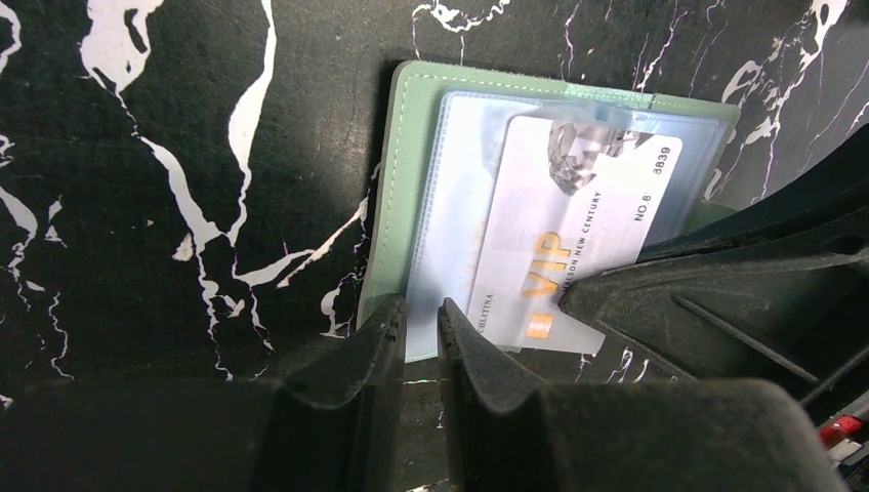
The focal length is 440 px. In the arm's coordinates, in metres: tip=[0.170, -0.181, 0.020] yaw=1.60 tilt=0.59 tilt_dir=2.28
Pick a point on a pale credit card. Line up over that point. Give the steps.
Pale credit card: pixel (583, 174)
Spot straight below the gripper: (414, 296)
Offset right in the image: about 0.055 m
Offset up in the image: about 0.039 m
Image right, in the arm's axes = (cos(yaw), sin(yaw)) = (cos(1.60), sin(1.60)) = (-0.029, 1.000)
Image up, in the arm's axes = (-sin(yaw), cos(yaw)) = (-1.000, -0.029)
Move = offset right * image right + offset up * image up = 0.055 * (-0.029, 1.000) + 0.039 * (-1.000, -0.029) = (-0.041, 0.054) m
Target = tip + move = (0.170, -0.181) + (-0.041, 0.054) = (0.129, -0.127) m
Distance to move = sqrt((-0.041)^2 + 0.054^2) = 0.068 m
Already lined up (within 0.02 m)? 0.068 >= 0.02, so no
